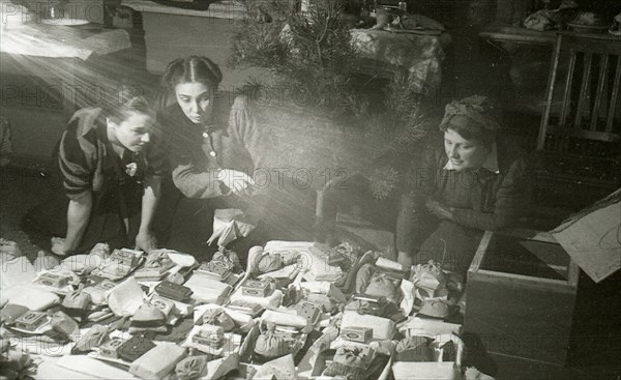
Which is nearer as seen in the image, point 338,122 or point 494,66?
point 338,122

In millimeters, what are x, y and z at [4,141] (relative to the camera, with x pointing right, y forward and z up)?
(-1456, 3426, 232)

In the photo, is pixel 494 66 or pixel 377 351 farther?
pixel 494 66

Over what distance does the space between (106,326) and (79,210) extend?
0.68 m

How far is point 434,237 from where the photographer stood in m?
3.49

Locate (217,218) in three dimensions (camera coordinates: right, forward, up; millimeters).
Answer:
(-457, 3549, -143)

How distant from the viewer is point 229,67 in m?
3.37

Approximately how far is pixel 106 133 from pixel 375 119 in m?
1.25

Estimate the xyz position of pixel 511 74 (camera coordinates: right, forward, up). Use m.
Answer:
(1.06, 3.80, 0.61)

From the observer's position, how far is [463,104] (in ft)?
10.5

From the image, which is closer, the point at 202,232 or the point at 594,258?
the point at 594,258

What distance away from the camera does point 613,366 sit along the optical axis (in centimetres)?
311

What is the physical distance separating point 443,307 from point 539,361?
18.3 inches

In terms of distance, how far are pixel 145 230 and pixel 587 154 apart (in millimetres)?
2274

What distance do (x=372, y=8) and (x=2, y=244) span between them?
2086mm

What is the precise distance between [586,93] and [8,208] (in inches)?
113

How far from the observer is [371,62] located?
334 cm

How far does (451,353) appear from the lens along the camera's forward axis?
290cm

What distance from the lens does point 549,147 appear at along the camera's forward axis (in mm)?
3672

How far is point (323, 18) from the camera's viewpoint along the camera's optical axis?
3074 millimetres

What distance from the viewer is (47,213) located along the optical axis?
342cm
